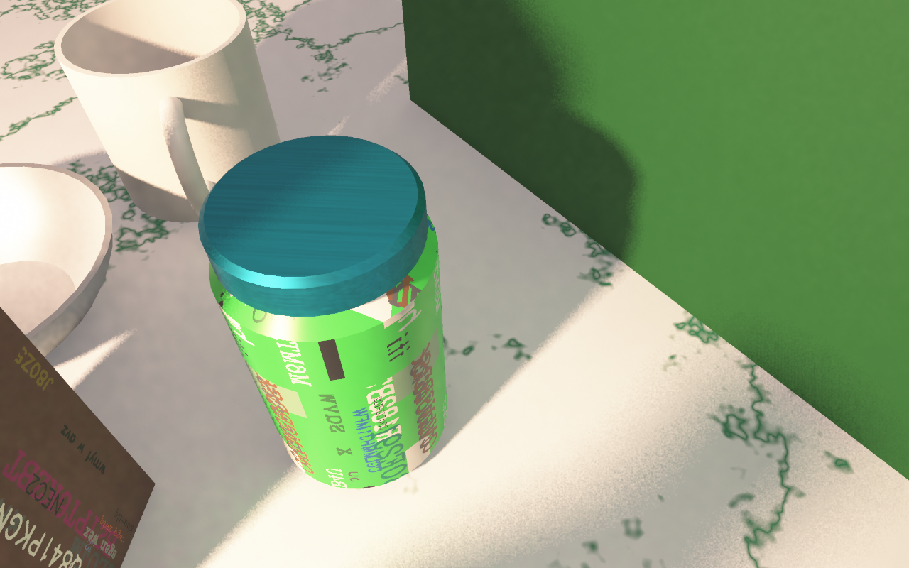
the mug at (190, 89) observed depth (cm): 29.0
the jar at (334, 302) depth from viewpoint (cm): 16.0
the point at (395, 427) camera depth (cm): 21.1
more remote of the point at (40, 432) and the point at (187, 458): point at (187, 458)
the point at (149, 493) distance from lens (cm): 24.0
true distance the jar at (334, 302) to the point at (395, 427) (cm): 6.7
